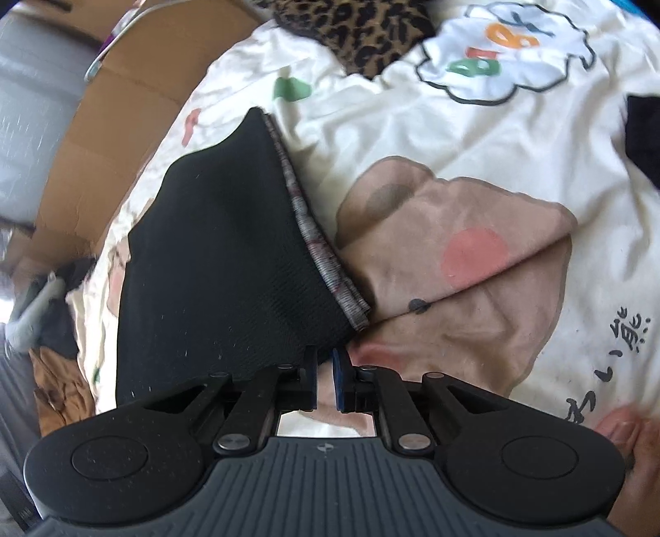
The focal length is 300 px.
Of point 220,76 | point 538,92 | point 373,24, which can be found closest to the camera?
point 538,92

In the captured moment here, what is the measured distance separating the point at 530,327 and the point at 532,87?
15.7 cm

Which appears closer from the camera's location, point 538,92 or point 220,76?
point 538,92

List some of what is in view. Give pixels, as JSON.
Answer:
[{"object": "grey ribbed band", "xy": [317, 251]}]

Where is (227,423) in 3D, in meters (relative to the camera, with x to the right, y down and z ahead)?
(-0.022, 0.032, 0.062)

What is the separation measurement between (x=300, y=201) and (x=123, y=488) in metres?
0.184

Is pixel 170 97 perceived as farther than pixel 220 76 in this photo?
Yes

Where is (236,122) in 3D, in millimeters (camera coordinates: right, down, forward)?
(-110, -195, 334)

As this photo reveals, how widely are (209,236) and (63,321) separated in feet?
2.088

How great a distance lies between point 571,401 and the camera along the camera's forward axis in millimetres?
113

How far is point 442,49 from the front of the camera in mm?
186

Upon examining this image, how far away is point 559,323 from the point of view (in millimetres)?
125

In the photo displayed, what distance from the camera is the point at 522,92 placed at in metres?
0.144

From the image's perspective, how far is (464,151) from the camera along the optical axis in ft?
0.548

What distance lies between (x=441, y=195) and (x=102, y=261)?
68.5 cm

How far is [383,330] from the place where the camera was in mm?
174

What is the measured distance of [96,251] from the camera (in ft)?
2.298

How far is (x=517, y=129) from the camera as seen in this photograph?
14.7 cm
